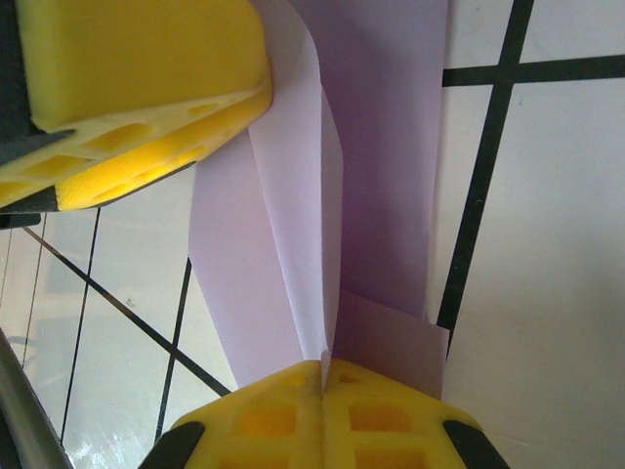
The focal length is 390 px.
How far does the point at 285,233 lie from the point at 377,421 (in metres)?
0.054

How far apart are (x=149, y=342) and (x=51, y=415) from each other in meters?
0.138

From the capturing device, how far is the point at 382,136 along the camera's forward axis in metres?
0.094

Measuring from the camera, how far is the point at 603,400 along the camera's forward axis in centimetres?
6.3

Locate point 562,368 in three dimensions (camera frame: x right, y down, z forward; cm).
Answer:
(4.4, 2.3, 6.7)

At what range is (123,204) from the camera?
0.192 meters

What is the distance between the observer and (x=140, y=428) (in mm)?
164

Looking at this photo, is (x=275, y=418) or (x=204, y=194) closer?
(x=275, y=418)

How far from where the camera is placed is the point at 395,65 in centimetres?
9.3

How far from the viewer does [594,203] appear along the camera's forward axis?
6.6 centimetres

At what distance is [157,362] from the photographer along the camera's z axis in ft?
0.518

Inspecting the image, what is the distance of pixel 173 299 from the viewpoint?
0.503ft

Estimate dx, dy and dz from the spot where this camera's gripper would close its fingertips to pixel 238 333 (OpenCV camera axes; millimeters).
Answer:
(-26, -4, 32)

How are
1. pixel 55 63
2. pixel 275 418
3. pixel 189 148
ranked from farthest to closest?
1. pixel 189 148
2. pixel 275 418
3. pixel 55 63

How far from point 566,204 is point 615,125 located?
0.048ft

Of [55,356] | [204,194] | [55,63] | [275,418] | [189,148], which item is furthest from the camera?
[55,356]

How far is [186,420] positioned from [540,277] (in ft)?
0.223

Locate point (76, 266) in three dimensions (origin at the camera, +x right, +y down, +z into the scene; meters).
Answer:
(-0.141, 0.017, 0.230)

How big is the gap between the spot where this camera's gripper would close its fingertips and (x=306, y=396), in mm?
22

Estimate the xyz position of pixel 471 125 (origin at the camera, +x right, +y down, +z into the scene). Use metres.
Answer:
(0.033, -0.024, 0.081)

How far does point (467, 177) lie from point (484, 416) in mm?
48

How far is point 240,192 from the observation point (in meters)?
0.128

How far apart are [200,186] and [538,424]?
12.4cm

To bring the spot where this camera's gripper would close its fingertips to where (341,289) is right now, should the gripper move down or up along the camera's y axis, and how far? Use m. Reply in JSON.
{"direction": "up", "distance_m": 0.022}

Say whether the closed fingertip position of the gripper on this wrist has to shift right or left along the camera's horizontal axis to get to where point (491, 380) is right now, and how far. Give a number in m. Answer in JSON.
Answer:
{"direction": "right", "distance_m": 0.033}

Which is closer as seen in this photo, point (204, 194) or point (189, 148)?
point (189, 148)

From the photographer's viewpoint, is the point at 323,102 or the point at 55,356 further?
the point at 55,356
